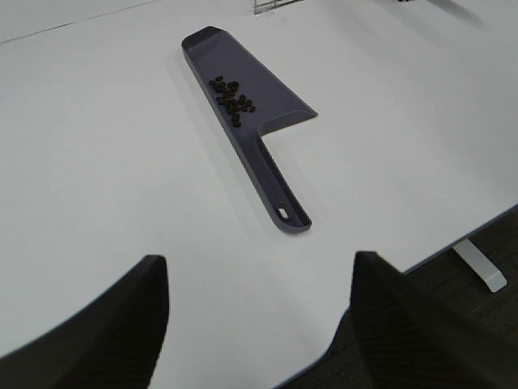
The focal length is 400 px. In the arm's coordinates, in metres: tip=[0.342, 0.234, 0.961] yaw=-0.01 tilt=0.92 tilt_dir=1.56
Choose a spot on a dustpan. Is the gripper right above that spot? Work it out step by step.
Dustpan: pixel (252, 106)
Where the gripper would land: (251, 366)
Error right in the picture ≈ -0.002 m
Error up in the picture ≈ 0.251 m
Picture right, in the arm's axes = (cos(yaw), sin(yaw)) = (cos(-0.01), sin(-0.01)) = (1.000, -0.010)
Picture up, in the arm's axes = (-sin(yaw), cos(yaw)) = (0.010, 1.000)
Move = error right × picture right + error up × picture up = -0.002 × (1.000, -0.010) + 0.251 × (0.010, 1.000) = (0.001, 0.251) m
Goal = tip + move = (0.342, 0.234) + (0.001, 0.251) = (0.343, 0.485) m
Length of the move = √(0.001² + 0.251²) = 0.251 m
Lined up (within 0.02 m)? 0.251 ≥ 0.02, so no
